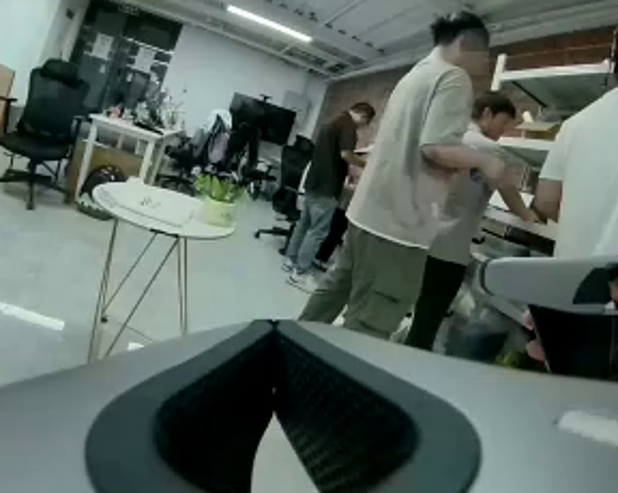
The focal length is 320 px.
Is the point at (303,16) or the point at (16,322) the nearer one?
the point at (16,322)

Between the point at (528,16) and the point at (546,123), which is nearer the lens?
the point at (546,123)

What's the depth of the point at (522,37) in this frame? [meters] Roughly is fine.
2.0 m

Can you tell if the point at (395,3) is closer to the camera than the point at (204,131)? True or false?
true

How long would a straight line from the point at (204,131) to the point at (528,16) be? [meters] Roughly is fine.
3.6 m

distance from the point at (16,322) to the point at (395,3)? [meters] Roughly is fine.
3.9 m

